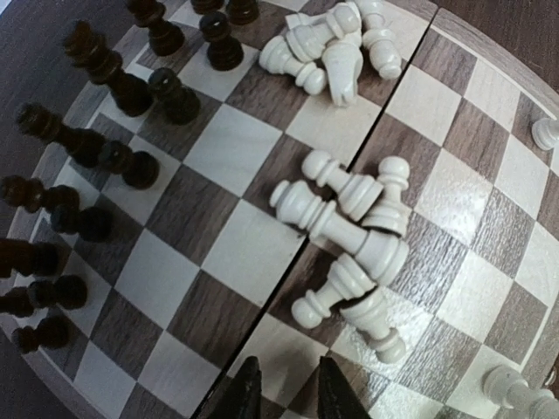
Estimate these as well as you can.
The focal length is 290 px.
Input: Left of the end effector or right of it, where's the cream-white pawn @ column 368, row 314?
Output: The side of the gripper that the cream-white pawn @ column 368, row 314 is on is the right.
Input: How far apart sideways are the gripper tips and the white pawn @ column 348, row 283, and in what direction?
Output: The sideways correction needed to align the end effector with the white pawn @ column 348, row 283 is 18 millimeters right.
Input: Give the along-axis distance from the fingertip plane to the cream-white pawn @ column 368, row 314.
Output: Looking down the gripper's axis, the fingertips are behind the cream-white pawn @ column 368, row 314 by 6 millimeters.
